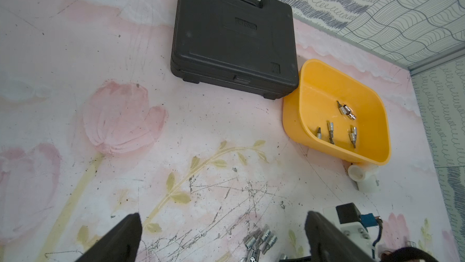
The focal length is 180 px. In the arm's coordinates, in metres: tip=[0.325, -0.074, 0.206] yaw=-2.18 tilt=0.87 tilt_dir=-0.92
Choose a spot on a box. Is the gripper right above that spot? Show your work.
Box: pixel (331, 131)
Going straight down, the gripper lands at: (180, 203)
Offset right in the image ≈ 0.327 m
Offset up in the image ≈ 0.134 m
Image right, in the arm's axes = (cos(yaw), sin(yaw)) = (cos(-2.18), sin(-2.18)) = (-0.572, -0.820)
Image up, in the arm's axes = (-sin(yaw), cos(yaw)) = (0.820, -0.572)
Move = offset right · image right + offset up · image up = 0.327 · (-0.572, -0.820) + 0.134 · (0.820, -0.572) = (-0.077, -0.345) m
Target = tip + move = (0.325, -0.074) + (-0.077, -0.345) = (0.248, -0.419) m
Distance to move = √((-0.077)² + (-0.345)²) = 0.353 m
Lined up (within 0.02 m)? 0.353 ≥ 0.02, so no
